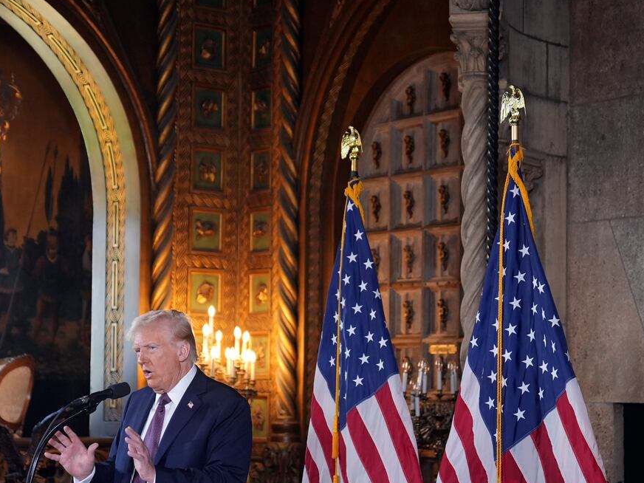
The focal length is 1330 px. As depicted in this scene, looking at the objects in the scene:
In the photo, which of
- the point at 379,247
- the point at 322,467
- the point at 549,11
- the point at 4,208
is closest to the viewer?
the point at 322,467

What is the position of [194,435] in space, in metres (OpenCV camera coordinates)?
(-0.42, 0.65, 4.43)

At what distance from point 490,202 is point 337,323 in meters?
0.90

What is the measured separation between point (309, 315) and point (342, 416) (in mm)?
3099

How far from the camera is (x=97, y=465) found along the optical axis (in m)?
4.49

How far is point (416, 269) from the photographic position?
823cm

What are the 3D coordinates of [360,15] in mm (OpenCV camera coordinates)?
(248, -1465, 8675)

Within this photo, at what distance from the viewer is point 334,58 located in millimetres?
8843

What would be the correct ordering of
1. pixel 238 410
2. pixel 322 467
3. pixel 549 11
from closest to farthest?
pixel 238 410 < pixel 322 467 < pixel 549 11

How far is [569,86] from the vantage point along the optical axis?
7.10 metres

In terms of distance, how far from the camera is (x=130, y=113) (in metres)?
9.29

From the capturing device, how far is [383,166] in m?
8.56

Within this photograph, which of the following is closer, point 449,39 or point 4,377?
point 449,39

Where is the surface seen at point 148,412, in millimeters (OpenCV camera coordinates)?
(-609, 599, 4653)

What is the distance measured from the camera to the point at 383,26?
864 centimetres

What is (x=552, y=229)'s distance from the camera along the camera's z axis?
6.89 meters

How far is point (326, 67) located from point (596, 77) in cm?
238

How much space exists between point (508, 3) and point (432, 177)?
1.70 metres

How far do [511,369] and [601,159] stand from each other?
208cm

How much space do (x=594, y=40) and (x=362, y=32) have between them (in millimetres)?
2072

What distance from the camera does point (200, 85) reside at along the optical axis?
9.44m

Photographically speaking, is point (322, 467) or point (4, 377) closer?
point (322, 467)

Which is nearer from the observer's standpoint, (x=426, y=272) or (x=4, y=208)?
(x=426, y=272)
